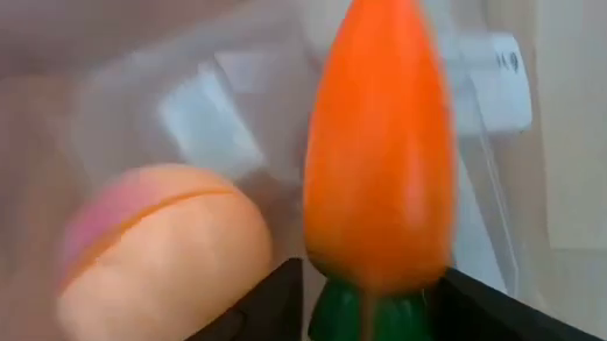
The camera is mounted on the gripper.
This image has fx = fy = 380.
For alignment with the orange ball, would you move the gripper left or right? Return JSON. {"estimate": "left"}
For the tool to point directly at the orange toy carrot, does it move up or down in the camera picture? Return JSON. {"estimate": "up"}
Tell me the up/down offset of the orange ball relative to the end effector's line of sight in the wrist image. Answer in cm. Return JSON. Count down as positive. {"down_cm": -1.8}
